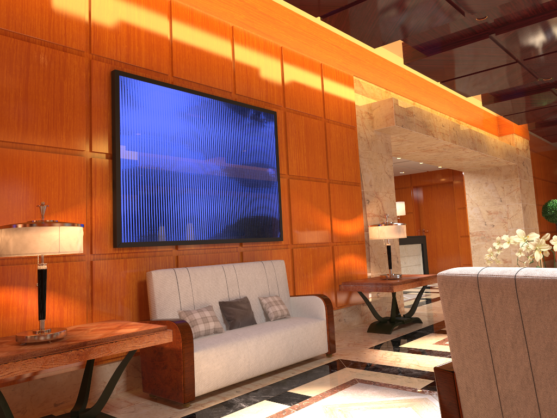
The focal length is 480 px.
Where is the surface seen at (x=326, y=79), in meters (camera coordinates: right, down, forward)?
(0.63, -1.46, 6.37)

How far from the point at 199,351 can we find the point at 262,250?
5.89 ft

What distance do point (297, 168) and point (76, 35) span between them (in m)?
2.80

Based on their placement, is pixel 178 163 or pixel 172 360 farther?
pixel 178 163

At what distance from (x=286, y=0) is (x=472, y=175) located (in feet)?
31.0

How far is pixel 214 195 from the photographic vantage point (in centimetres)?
460

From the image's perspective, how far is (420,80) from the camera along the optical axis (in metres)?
8.75

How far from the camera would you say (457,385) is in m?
1.85

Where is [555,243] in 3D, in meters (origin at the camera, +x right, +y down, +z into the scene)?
(1.68, 0.32, 2.93)

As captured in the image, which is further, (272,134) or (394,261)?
(394,261)

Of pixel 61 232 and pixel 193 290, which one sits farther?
pixel 193 290

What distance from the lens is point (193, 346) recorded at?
3515 millimetres

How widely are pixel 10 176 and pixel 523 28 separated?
5.14m

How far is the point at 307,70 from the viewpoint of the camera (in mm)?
6083

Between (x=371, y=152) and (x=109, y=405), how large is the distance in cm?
496

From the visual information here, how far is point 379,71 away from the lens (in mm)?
7603

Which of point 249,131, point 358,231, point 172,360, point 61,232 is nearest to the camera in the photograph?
point 61,232

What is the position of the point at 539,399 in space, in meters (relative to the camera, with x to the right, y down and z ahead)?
(0.84, 0.68, 1.56)

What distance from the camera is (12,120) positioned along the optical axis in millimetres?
3357

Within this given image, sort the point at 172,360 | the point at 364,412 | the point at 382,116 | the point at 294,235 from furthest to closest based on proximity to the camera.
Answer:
the point at 382,116 → the point at 294,235 → the point at 172,360 → the point at 364,412

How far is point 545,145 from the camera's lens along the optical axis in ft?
51.3

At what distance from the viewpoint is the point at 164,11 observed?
4.48 meters

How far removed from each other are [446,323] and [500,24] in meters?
4.54
